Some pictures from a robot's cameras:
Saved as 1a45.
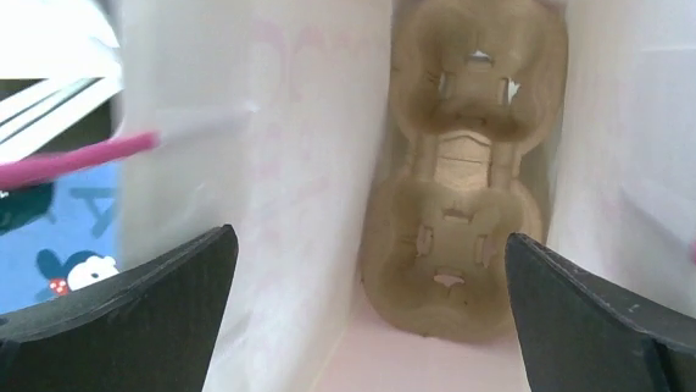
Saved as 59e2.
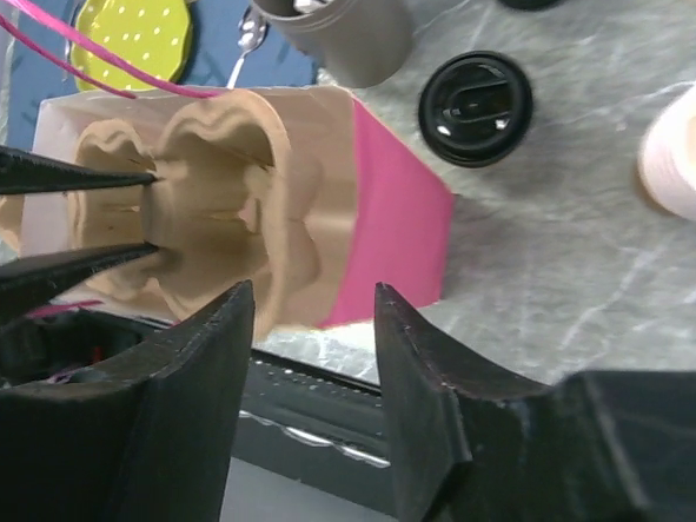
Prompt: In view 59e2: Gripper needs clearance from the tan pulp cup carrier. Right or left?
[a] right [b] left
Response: a

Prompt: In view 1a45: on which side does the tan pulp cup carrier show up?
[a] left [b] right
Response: b

